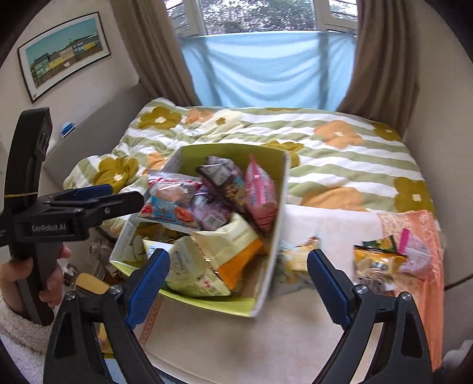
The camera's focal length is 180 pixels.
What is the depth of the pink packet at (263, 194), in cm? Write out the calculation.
Real size ≈ 5.3 cm
Endpoints: (246, 194), (275, 194)
Size in the image = 275 - 246 = 29 px
Depth = focal length * real size / size in the image = 180 * 5.3 / 29 = 32.9 cm
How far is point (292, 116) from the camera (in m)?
0.991
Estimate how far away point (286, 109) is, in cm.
104.6
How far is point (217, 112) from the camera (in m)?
1.117
